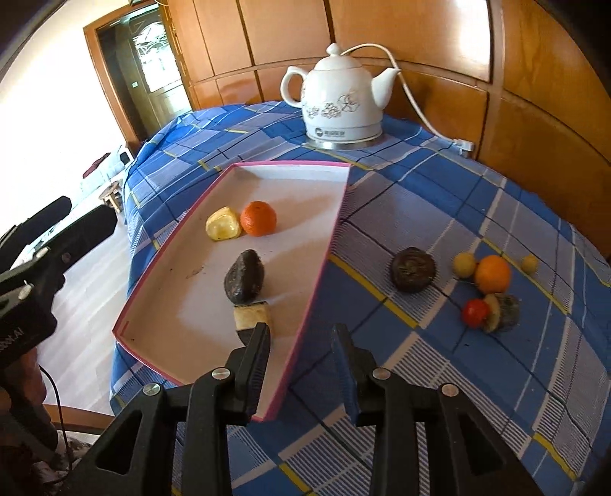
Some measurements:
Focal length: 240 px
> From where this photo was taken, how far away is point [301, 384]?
Roughly 0.16 m
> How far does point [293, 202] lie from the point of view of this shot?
Roughly 0.29 m
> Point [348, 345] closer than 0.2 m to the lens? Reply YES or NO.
YES
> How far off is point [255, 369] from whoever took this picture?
Roughly 0.08 m
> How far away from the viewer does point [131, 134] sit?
Roughly 1.74 m
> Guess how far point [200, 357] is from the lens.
Roughly 0.19 m
